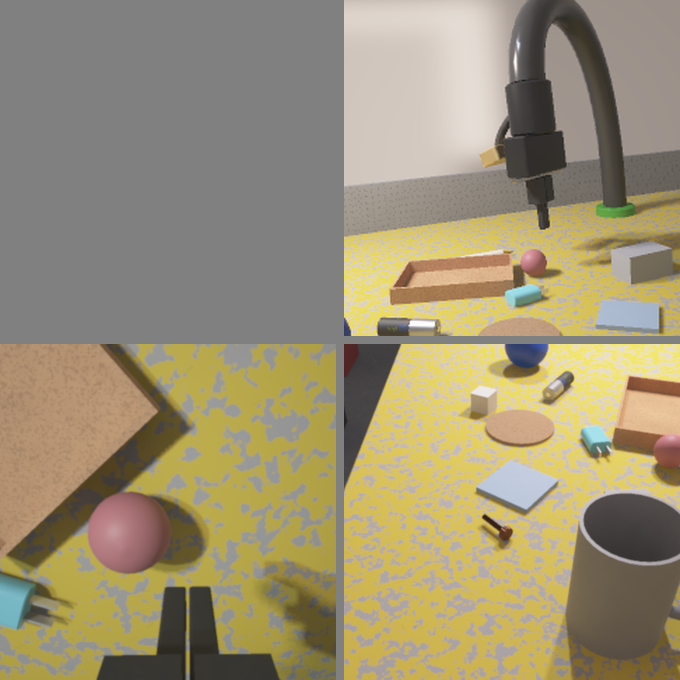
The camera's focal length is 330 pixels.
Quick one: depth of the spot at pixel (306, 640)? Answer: about 208 mm
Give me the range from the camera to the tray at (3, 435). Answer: about 166 mm
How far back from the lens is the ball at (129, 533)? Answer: about 143 mm
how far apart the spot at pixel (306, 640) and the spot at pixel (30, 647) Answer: about 177 mm
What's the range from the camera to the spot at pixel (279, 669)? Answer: about 217 mm
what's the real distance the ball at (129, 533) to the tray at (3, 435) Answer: about 81 mm
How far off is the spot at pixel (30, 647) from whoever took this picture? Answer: about 217 mm
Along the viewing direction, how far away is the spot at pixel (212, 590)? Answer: about 197 mm
